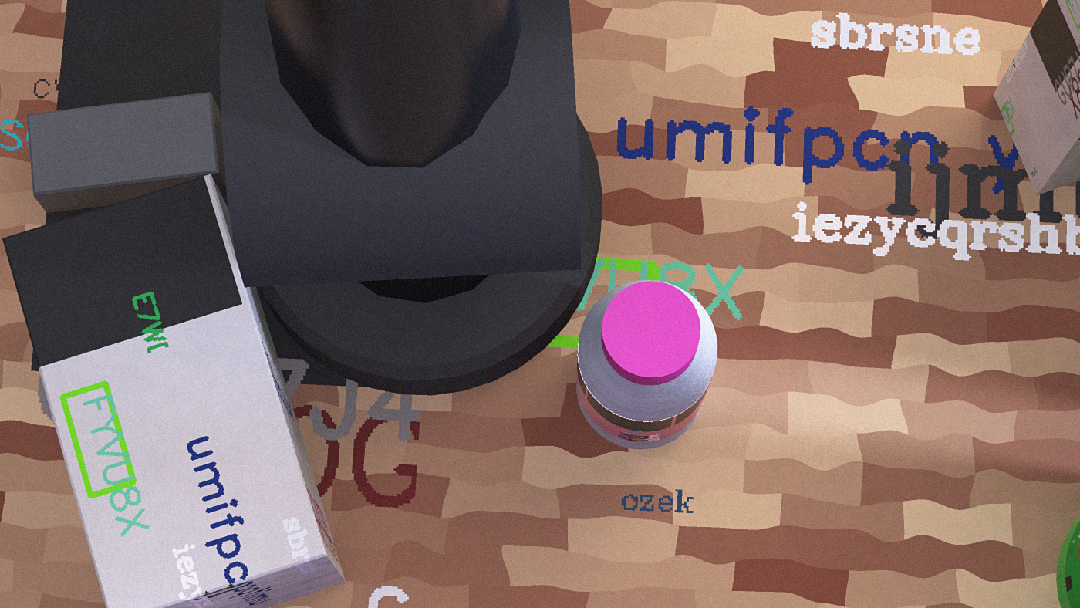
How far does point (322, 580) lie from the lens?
0.806m

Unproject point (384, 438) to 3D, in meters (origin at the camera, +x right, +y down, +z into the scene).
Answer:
(-0.053, 0.046, 0.839)

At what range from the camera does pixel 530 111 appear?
69.6 centimetres

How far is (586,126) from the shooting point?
863mm

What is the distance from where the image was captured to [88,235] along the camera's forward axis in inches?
30.61

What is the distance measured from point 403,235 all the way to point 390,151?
2.9cm

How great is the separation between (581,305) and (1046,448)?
0.540 ft

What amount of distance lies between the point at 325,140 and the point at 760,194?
211mm

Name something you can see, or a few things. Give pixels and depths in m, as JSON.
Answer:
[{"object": "box", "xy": [171, 406], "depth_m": 0.765}]

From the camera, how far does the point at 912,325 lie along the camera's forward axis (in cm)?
84.7

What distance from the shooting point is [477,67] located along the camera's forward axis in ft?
2.217

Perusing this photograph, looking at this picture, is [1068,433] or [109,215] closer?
[109,215]

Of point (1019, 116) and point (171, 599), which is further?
point (1019, 116)

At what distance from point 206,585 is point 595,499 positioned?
0.146 metres

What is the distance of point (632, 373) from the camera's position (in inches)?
29.57

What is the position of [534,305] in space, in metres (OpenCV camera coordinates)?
(-0.002, 0.000, 0.813)

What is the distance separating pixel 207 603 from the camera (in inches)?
30.47

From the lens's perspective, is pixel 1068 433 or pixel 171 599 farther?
pixel 1068 433
